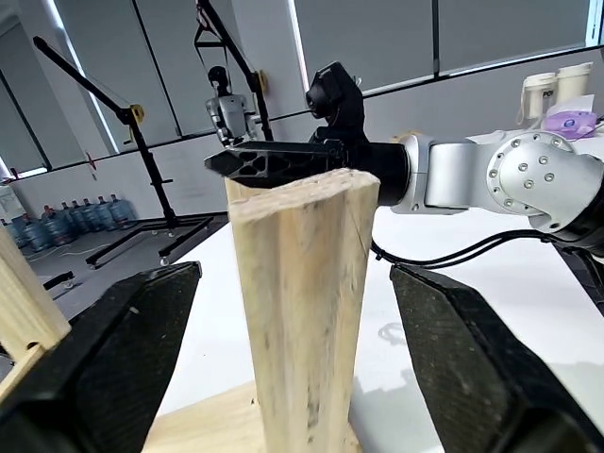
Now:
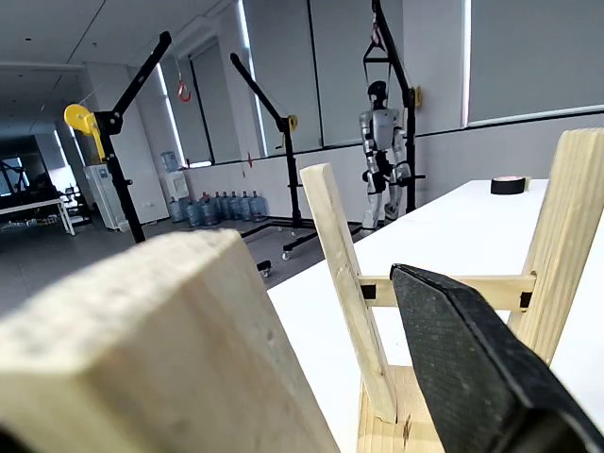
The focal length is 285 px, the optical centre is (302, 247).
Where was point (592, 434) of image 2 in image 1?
on the gripper
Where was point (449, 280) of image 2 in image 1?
on the gripper
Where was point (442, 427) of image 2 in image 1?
on the gripper
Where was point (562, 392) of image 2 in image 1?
on the gripper
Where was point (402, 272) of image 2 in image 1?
on the gripper
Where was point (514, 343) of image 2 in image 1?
on the gripper
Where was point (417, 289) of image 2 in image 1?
on the gripper
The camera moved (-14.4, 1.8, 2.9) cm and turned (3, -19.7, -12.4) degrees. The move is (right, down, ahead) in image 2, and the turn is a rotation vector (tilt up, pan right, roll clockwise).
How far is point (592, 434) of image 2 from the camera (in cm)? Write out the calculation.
In image 1: it moves with the camera, so can't triangulate
Depth ≈ 4.0 cm
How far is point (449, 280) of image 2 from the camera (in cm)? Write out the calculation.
In image 1: it moves with the camera, so can't triangulate
Depth ≈ 7.8 cm
